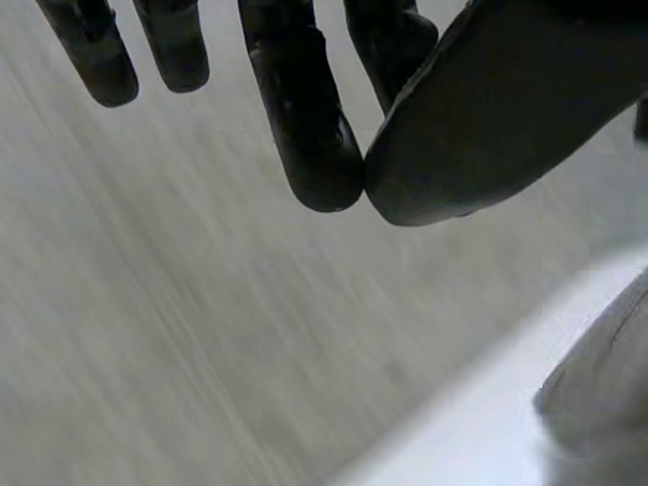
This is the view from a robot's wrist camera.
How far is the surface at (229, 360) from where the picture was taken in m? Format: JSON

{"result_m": 0.679}

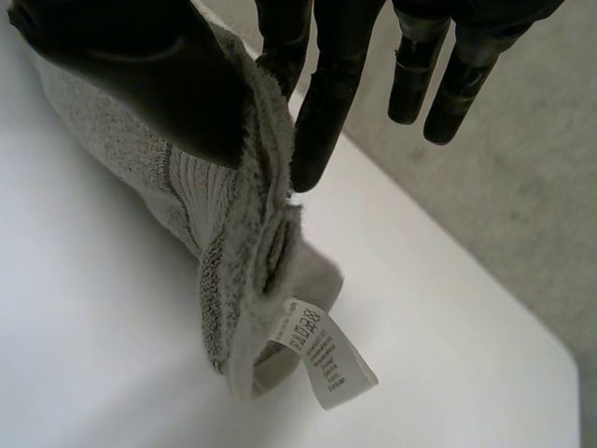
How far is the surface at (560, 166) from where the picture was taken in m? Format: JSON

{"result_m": 0.583}

